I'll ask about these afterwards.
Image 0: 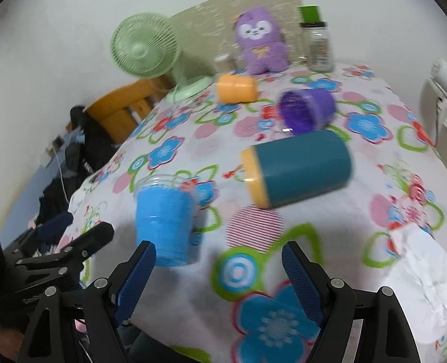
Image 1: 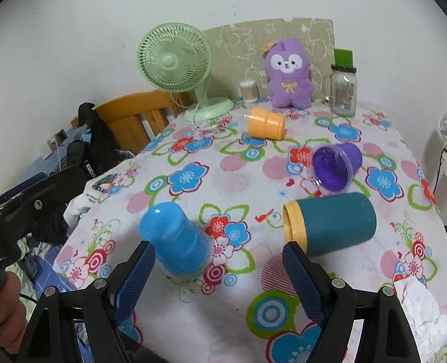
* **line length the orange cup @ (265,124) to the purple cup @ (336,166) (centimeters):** 16.3
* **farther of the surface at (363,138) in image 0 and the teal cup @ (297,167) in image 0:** surface at (363,138) in image 0
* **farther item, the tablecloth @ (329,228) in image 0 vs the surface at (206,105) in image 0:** surface at (206,105) in image 0
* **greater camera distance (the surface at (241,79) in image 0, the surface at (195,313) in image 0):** surface at (241,79) in image 0
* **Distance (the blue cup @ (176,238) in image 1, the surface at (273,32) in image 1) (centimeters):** 63.0
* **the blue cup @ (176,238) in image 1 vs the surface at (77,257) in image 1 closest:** blue cup @ (176,238) in image 1
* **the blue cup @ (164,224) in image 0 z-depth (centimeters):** 17.1
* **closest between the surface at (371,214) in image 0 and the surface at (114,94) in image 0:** surface at (371,214) in image 0
